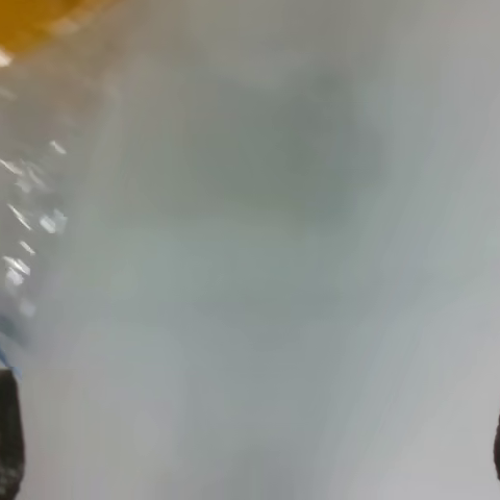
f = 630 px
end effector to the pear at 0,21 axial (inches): 7.8
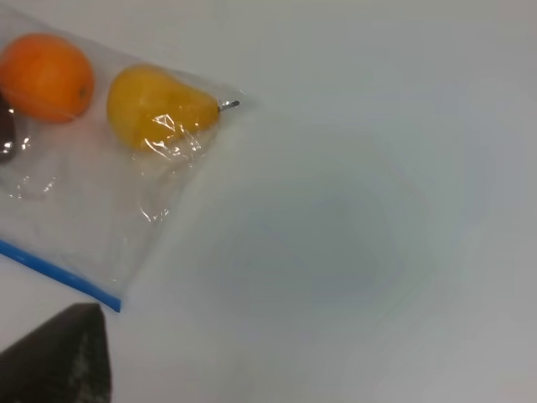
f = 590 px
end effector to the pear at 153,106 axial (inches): 15.3
